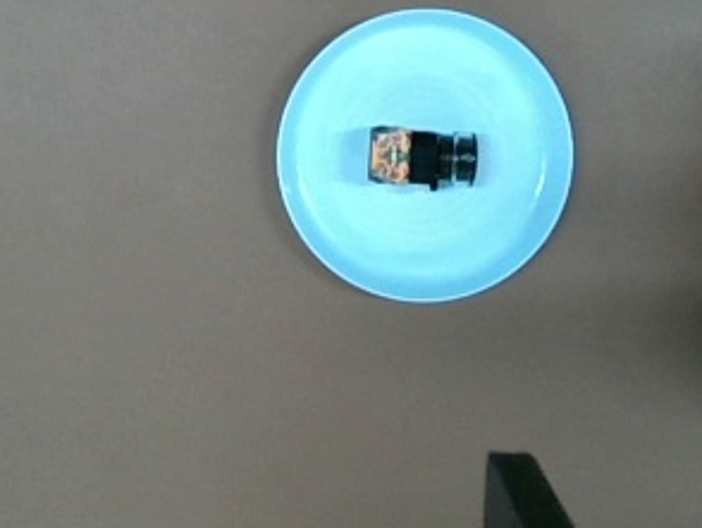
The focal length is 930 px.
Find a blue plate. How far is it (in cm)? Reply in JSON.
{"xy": [423, 70], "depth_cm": 59.5}
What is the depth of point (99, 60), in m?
0.61
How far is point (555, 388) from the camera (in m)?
0.61
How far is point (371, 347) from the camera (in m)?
0.61
